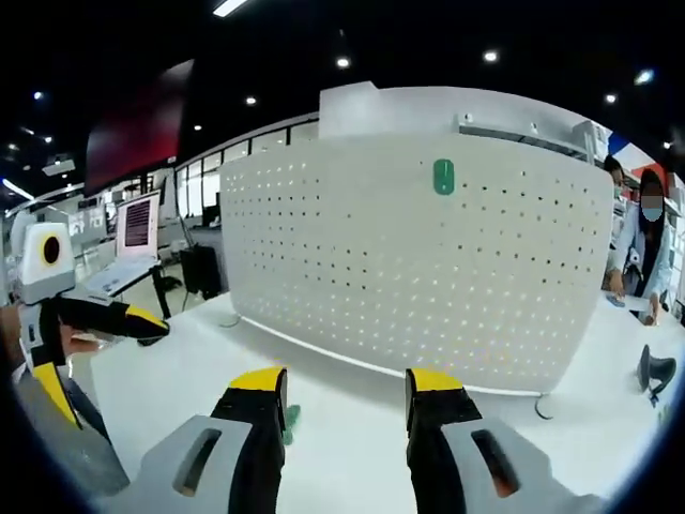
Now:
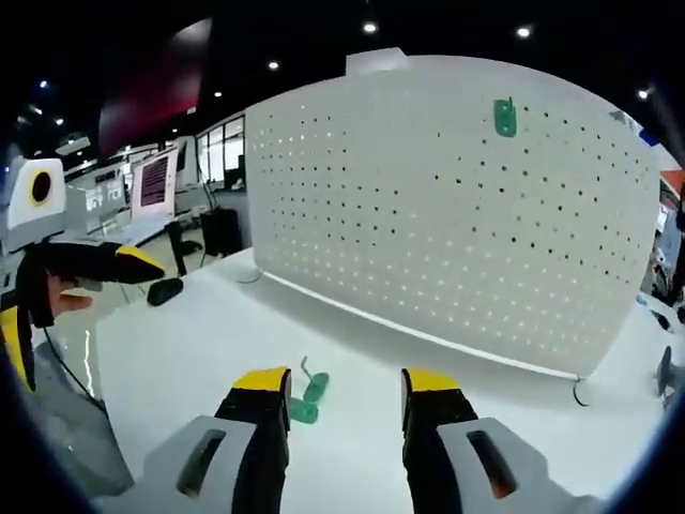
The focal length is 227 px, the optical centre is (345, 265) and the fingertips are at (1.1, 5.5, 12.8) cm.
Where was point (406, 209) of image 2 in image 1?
[375, 250]
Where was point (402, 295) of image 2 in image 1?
[375, 328]
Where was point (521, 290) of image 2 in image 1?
[487, 314]
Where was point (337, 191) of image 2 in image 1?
[307, 239]
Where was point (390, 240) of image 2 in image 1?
[358, 281]
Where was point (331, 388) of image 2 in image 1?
[303, 420]
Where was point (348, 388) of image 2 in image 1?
[323, 421]
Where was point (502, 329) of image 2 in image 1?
[472, 350]
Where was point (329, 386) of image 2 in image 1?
[301, 417]
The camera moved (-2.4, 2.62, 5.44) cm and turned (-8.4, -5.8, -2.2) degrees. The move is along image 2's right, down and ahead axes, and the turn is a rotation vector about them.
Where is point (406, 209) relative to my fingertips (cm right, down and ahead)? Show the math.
Same point in image 1: (375, 250)
Lens distortion: too large to triangulate
Estimated depth ≈ 26.7 cm
Right of the camera ≈ 7.4 cm
Down from the camera ≈ -6.9 cm
From the fingertips = (right, down, depth) - fingertips = (7.4, -6.9, 26.7) - (1.1, 5.5, 12.8) = (6.3, -12.4, 13.9) cm
Is that point where the fingertips would close? no
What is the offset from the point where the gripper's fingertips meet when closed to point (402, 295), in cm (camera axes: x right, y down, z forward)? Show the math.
Same point in image 1: (375, 328)
Lens distortion: small
With the camera's turn undone = (375, 328) rotated by (8.4, 5.8, 2.2) degrees = (396, 296)
Disparity in x = 396 - 402 = -6 px, too small to triangulate
Estimated depth ≈ 31.4 cm
Right of the camera ≈ 8.1 cm
Down from the camera ≈ 4.3 cm
From the fingertips = (right, down, depth) - fingertips = (8.1, 4.3, 31.4) - (1.1, 5.5, 12.8) = (7.0, -1.2, 18.6) cm
Is that point where the fingertips would close? no
